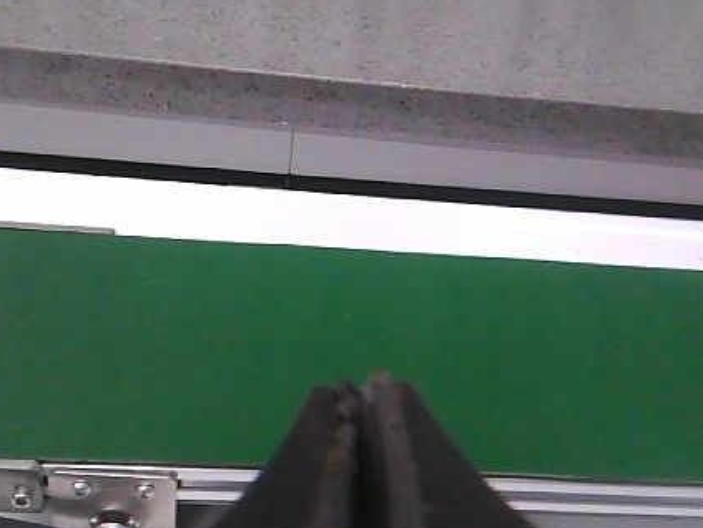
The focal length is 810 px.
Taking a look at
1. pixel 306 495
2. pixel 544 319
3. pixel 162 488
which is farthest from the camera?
pixel 544 319

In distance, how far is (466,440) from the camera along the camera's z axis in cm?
35.4

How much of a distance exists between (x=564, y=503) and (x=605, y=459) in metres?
0.026

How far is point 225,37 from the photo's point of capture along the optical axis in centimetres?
59.0

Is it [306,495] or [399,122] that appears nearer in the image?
[306,495]

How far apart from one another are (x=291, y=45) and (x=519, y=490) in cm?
37.4

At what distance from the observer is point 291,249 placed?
0.445 metres

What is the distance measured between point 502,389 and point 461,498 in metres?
0.304

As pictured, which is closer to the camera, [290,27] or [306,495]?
[306,495]

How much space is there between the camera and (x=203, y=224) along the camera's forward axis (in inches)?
22.40

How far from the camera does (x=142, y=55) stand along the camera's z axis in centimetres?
55.3

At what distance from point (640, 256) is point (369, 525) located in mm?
532

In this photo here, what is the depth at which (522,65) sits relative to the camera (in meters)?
0.609

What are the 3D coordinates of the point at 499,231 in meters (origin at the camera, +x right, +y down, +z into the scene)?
(0.109, -0.024, 0.602)

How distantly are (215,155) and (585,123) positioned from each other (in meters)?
0.271

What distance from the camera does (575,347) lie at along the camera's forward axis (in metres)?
0.407

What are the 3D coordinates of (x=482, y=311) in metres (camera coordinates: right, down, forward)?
(0.068, 0.025, 0.422)

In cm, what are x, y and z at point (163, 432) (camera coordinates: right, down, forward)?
(-7.8, 7.0, 34.0)

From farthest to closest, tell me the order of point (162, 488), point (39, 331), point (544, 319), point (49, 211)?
1. point (49, 211)
2. point (544, 319)
3. point (39, 331)
4. point (162, 488)

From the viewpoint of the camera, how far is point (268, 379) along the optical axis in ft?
1.215

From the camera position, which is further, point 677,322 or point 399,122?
point 399,122

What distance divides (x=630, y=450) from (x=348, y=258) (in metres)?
0.173

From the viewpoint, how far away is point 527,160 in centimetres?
61.1
